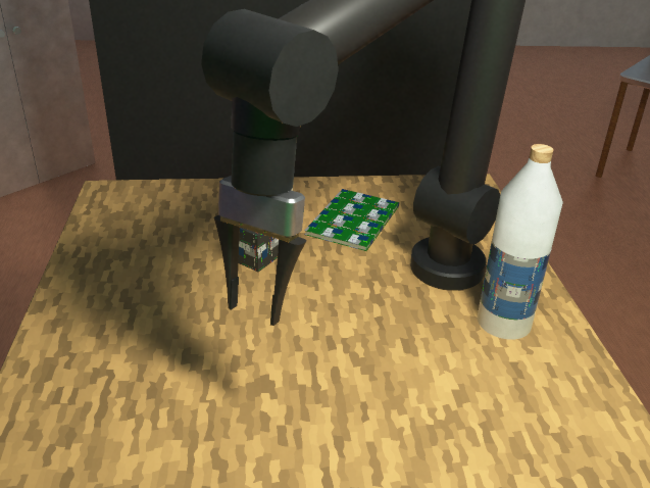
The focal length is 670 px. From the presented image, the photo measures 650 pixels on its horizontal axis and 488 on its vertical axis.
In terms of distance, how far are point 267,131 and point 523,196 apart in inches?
16.14

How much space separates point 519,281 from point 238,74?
542mm

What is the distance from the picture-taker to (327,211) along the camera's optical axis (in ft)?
4.437

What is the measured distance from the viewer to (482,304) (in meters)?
1.066

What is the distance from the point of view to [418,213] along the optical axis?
1.142 metres

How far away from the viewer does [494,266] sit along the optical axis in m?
1.010

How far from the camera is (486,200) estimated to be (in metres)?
1.086

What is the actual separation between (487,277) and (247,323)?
15.21 inches

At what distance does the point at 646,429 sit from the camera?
2.979 feet

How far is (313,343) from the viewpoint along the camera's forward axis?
103.4cm

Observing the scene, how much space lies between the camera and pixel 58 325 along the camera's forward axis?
3.455 ft

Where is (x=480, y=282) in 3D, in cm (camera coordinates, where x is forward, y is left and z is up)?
(118.2, -27.6, -6.8)

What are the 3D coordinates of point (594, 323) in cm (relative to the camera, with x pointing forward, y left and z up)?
(205.9, -83.6, -24.5)

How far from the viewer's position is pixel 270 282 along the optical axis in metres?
1.164

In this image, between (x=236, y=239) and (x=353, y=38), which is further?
(x=236, y=239)

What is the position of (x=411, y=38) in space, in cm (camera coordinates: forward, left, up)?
(168.6, -22.2, 52.6)

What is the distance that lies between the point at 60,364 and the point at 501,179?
225.1 centimetres

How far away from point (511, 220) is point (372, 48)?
0.887 meters

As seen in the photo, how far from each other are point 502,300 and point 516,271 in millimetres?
60
